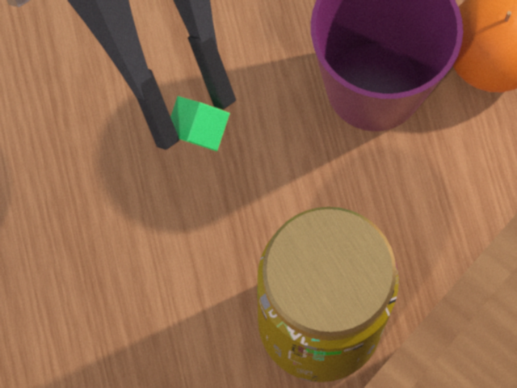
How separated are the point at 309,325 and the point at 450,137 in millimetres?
216

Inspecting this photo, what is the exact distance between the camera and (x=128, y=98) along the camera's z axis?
34.59 inches

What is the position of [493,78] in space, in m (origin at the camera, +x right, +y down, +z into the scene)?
(0.141, -0.070, 0.839)

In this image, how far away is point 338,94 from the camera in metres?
0.814

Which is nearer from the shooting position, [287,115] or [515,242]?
[515,242]

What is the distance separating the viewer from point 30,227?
85.4 centimetres

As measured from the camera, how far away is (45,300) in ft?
2.758

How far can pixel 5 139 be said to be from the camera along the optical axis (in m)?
0.871

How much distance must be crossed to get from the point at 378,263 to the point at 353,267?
0.042 feet

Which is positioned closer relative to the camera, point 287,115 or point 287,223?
point 287,223

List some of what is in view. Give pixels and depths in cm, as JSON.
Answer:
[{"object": "cup", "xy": [384, 56], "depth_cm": 88.2}, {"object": "jar", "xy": [325, 293], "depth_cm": 70.9}]

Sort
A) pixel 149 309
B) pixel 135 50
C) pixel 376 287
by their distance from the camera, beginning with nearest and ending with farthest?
pixel 135 50 → pixel 376 287 → pixel 149 309

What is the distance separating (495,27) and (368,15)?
0.078 metres

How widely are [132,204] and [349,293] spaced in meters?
0.198

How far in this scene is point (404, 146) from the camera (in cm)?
86.9

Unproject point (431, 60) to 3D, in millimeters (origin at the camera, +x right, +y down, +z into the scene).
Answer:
(105, -81, 847)

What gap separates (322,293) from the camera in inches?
27.91

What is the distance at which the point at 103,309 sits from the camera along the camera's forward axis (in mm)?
839
